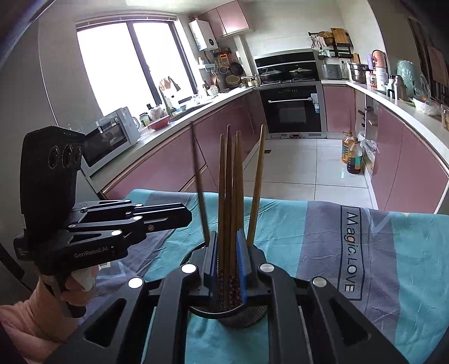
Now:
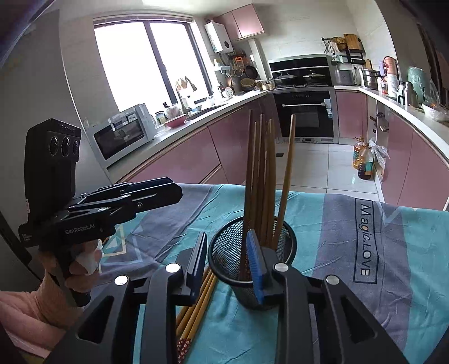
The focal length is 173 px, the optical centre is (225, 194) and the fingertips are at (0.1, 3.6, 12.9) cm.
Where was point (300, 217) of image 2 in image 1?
[281, 229]
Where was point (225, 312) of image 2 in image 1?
[203, 329]
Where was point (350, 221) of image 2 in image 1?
[335, 232]
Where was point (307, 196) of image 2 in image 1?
[289, 204]
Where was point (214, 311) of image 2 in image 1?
[193, 327]
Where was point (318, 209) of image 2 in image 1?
[300, 218]
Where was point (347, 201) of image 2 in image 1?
[332, 209]
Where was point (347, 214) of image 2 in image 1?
[331, 224]
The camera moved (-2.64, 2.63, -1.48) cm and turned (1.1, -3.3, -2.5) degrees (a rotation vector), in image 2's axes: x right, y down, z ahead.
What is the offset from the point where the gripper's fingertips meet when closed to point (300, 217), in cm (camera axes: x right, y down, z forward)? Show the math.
In image 1: (281, 229)
Lens distortion: small
With the camera's turn undone = (281, 229) rotated by (-1.1, 3.3, 2.5) degrees = (291, 236)
Disparity in y = 236 - 217 = 19 px
Pixels from centre = 236 - 194 = 42 px
Depth = (focal length × move down - pixels from centre × move ahead) / disparity = (173 × 2.63 - 42 × (-1.48)) / 19 = (454.99 - (-62.16)) / 19 = 517.15 / 19 = 27.2 cm
Right of the camera ≈ 12.7 cm
Down from the camera ≈ 4.1 cm
From the fingertips = (right, down, depth) - fingertips = (12.7, 4.1, 27.2) - (0.1, 3.6, 12.9) = (12.6, 0.5, 14.3) cm
Would closing now pinch that exact spot? no
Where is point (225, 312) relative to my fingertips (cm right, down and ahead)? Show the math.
In image 1: (203, 329)
Lens distortion: too large to triangulate
Depth ≈ 19.2 cm
Right of the camera ≈ -0.1 cm
Down from the camera ≈ 15.9 cm
From the fingertips = (right, down, depth) - fingertips = (-0.1, 15.9, 19.2) - (0.1, 3.6, 12.9) = (-0.2, 12.3, 6.3) cm
Would closing now pinch that exact spot? no
